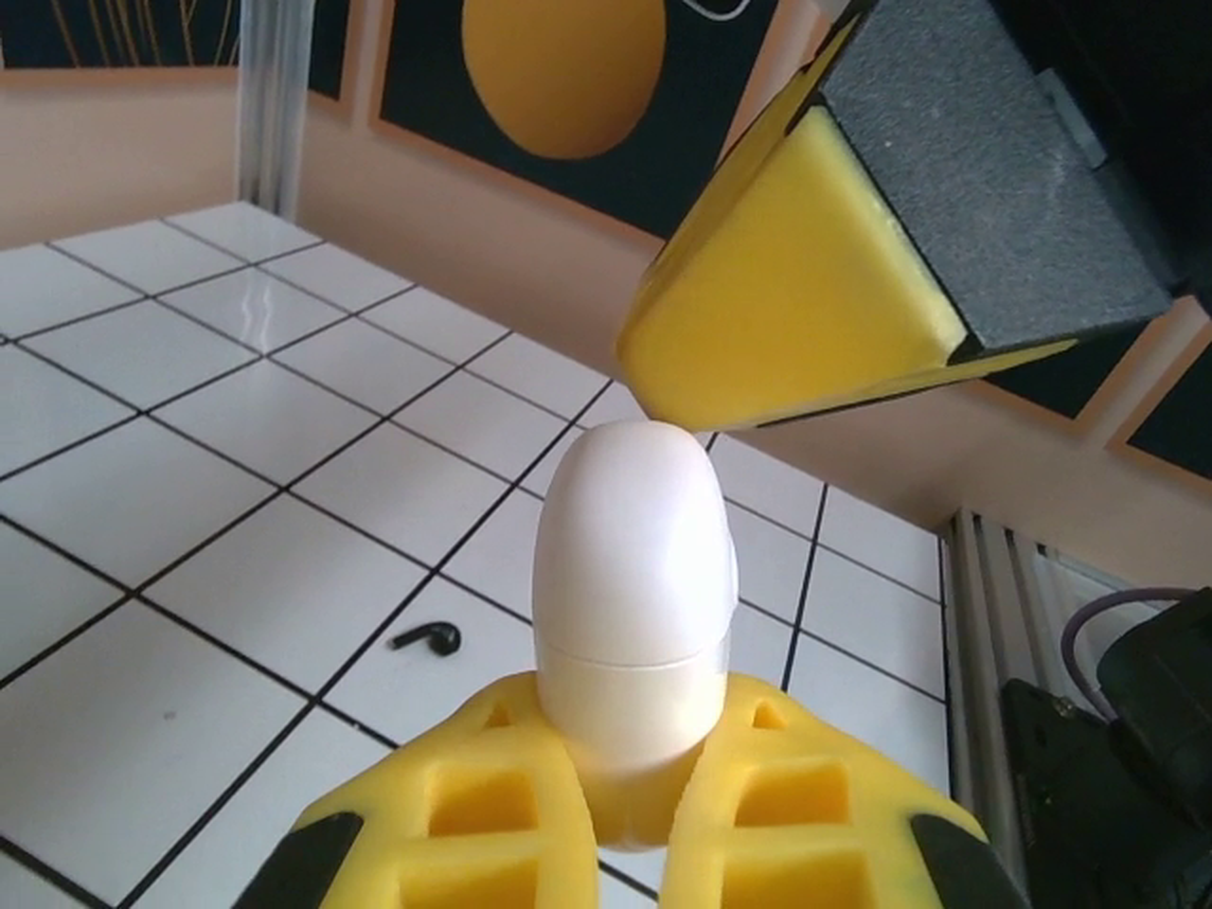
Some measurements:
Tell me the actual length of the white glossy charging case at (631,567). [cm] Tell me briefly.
About 4.3 centimeters, I think.
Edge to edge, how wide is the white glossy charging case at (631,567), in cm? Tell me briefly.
roughly 1.9 centimeters
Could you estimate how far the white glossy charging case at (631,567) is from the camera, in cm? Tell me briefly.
Around 6.9 centimeters.
